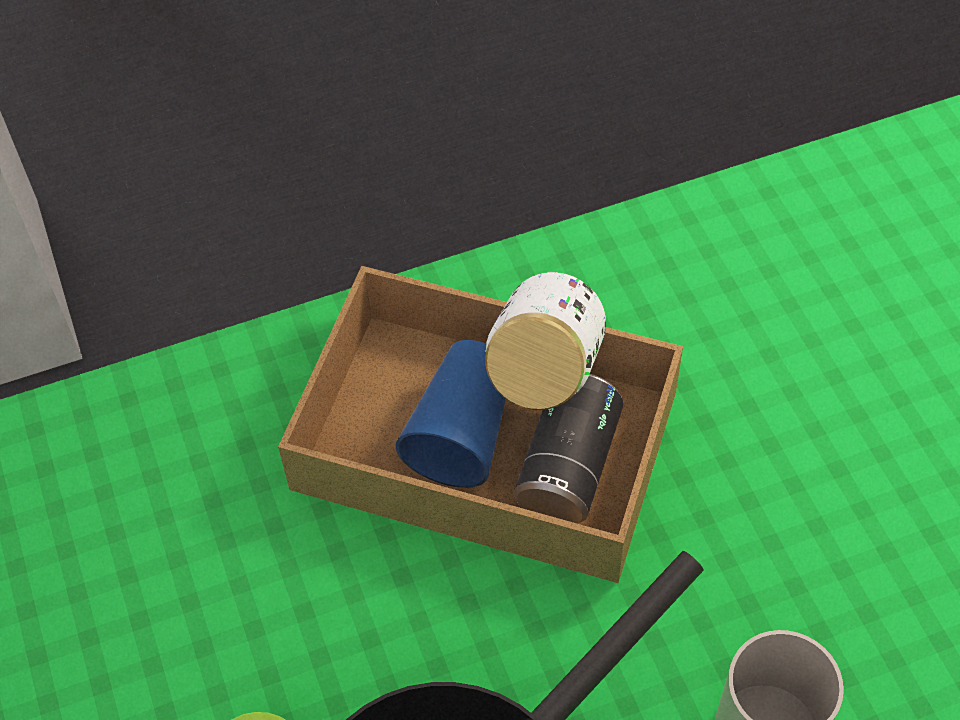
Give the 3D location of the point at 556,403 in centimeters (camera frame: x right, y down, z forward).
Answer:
(6.3, 3.6, 124.0)

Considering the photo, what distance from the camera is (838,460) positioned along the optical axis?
1.341 meters

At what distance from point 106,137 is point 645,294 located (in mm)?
1646

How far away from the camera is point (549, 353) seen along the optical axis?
1.225 m

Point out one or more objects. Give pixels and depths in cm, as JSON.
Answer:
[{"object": "jar", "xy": [545, 341], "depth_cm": 122.1}, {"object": "can", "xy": [570, 452], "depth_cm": 127.2}]

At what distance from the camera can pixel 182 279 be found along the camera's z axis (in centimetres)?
262.4

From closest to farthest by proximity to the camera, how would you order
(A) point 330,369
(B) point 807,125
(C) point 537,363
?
1. (C) point 537,363
2. (A) point 330,369
3. (B) point 807,125

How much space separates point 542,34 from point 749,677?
1.946 m

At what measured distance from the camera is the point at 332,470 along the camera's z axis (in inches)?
50.30

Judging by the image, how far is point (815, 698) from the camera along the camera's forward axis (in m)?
1.184

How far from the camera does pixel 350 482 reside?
1.285 metres

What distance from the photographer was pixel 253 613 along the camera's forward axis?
127.2 centimetres

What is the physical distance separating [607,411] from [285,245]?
1.449 meters

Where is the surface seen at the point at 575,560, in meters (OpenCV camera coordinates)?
(0.080, 0.168, 1.270)

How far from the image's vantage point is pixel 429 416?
1279mm

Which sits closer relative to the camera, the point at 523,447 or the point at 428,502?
the point at 428,502

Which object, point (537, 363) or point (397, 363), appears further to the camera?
point (397, 363)

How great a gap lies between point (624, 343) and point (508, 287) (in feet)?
0.539
